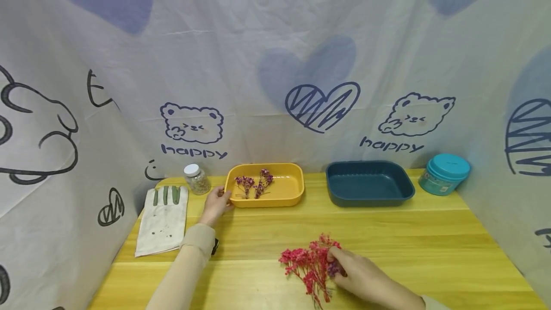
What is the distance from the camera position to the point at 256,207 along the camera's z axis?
67.6 centimetres

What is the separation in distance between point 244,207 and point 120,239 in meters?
0.351

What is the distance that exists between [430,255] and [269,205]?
447 millimetres

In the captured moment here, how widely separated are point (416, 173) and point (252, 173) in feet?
1.926

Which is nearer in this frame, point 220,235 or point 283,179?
point 220,235

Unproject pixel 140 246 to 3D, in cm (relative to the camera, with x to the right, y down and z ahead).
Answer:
(-37.9, 28.0, 59.8)

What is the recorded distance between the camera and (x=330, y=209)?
0.660 meters

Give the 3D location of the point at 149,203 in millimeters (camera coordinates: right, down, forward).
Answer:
(-417, 175, 707)

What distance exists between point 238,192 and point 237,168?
0.401 feet

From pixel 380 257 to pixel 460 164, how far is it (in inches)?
14.64

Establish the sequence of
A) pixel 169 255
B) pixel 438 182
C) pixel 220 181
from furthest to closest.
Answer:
pixel 220 181
pixel 438 182
pixel 169 255

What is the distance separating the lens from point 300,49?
0.446m

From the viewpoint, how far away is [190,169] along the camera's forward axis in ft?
2.213

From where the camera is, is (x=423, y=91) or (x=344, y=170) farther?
(x=344, y=170)

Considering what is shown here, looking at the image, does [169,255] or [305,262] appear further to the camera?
[169,255]

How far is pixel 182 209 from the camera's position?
68.4 centimetres

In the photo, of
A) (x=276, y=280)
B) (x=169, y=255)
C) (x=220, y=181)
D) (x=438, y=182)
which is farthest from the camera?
(x=220, y=181)

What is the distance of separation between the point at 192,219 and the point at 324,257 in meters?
0.403

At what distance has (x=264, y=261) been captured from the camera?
0.559 meters

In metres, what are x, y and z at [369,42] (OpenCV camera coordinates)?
(0.193, -0.261, 0.452)

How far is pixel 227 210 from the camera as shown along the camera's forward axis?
2.200 ft

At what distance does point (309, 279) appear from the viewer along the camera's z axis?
0.508m

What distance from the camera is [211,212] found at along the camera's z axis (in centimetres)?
54.7
